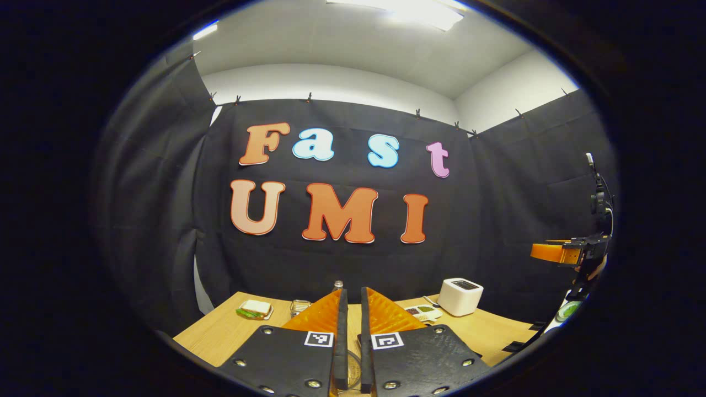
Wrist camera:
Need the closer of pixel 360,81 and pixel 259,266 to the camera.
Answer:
pixel 259,266
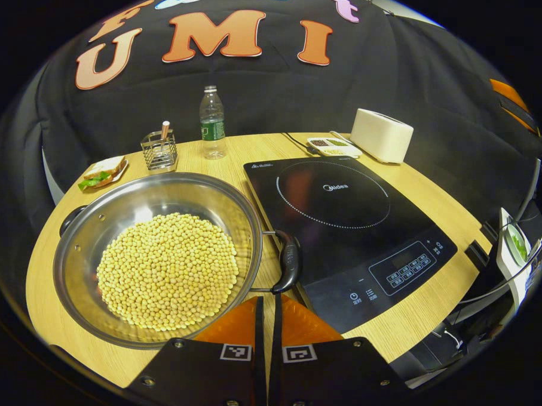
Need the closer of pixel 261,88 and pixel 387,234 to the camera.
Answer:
pixel 387,234
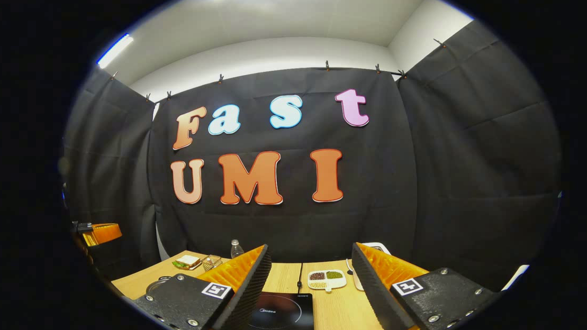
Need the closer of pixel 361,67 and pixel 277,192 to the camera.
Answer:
pixel 277,192
